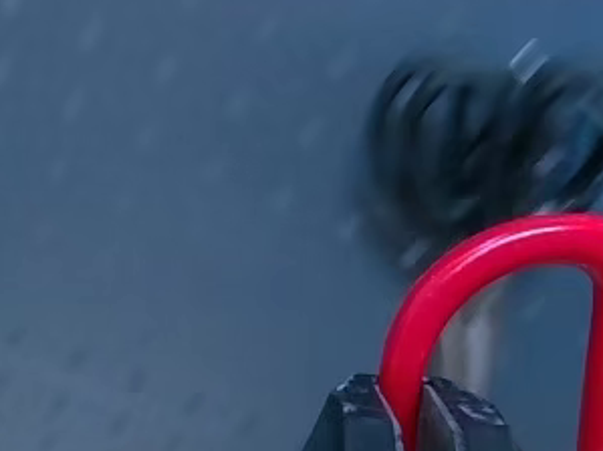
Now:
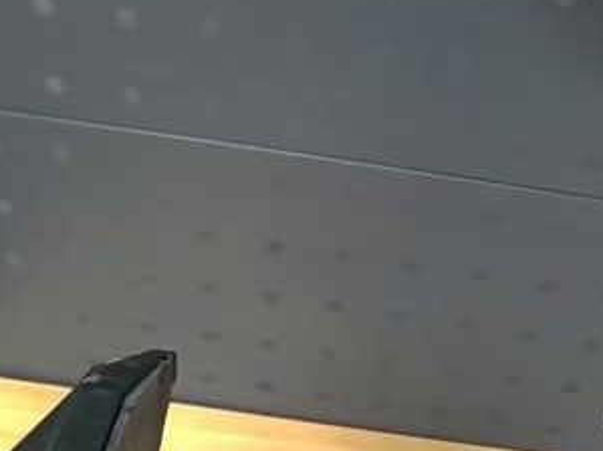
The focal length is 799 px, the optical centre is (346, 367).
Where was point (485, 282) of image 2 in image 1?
out of view
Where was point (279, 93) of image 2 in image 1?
[100, 370]
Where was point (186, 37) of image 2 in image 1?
[40, 318]
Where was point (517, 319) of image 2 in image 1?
out of view
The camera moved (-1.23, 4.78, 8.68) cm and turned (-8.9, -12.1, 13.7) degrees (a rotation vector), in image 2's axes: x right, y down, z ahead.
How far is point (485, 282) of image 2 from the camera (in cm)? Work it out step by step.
In image 1: out of view, so can't triangulate
Depth ≈ 27.4 cm
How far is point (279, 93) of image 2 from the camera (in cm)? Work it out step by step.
In image 1: (100, 370)
Lens distortion: small
Corrected for the turn = (100, 370) rotated by (8.9, 12.1, -13.7) degrees = (267, 285)
Shift in y = 285 - 93 = 192 px
Pixels from centre = 285 - 367 = -82 px
Depth = (focal length · move down - pixels from centre · move ahead) / shift = (799 · 4.78 - (-82) · 8.68) / 192 = (3819.22 - (-711.76)) / 192 = 4530.98 / 192 = 23.6 cm
